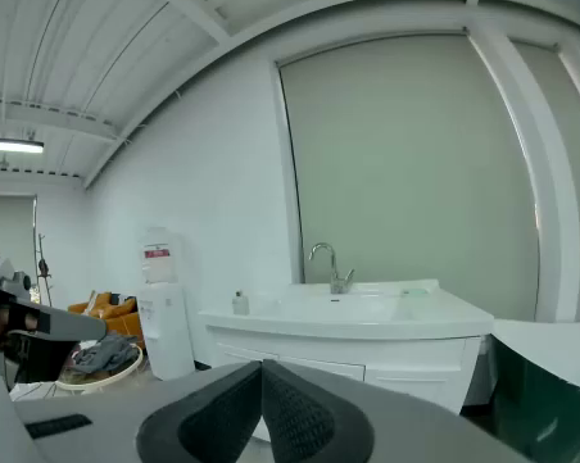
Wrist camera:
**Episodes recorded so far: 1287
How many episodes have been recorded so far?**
1287 episodes

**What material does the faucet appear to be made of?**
Shiny metal

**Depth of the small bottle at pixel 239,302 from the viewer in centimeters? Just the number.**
73

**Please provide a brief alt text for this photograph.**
White sink cabinet beside a water dispenser

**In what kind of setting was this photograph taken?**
The photograph shows an indoor room with white walls, a washbasin and a large covered window.

